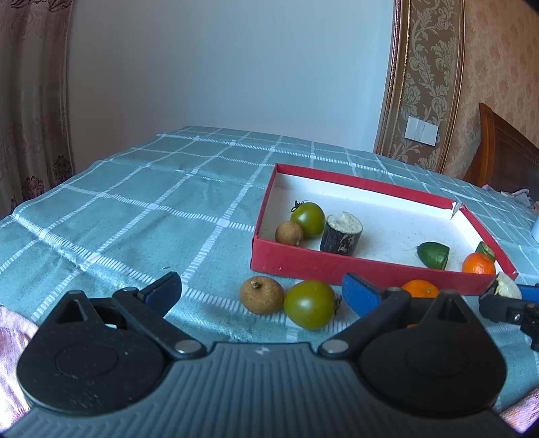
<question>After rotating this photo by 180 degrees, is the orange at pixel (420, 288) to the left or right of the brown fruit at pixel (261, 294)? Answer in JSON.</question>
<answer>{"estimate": "left"}</answer>
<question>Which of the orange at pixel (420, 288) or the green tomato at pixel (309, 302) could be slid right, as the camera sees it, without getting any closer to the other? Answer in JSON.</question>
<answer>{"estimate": "the orange"}</answer>
